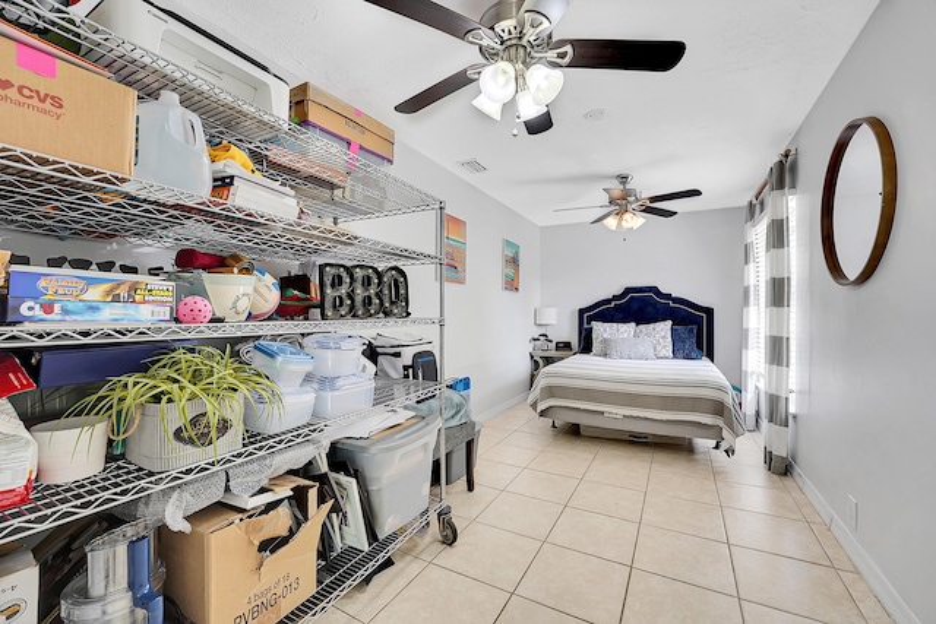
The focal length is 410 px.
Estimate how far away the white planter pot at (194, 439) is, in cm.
103.0
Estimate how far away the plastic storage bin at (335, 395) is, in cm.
151.4
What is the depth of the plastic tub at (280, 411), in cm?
129.7
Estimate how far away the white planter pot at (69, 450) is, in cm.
93.8
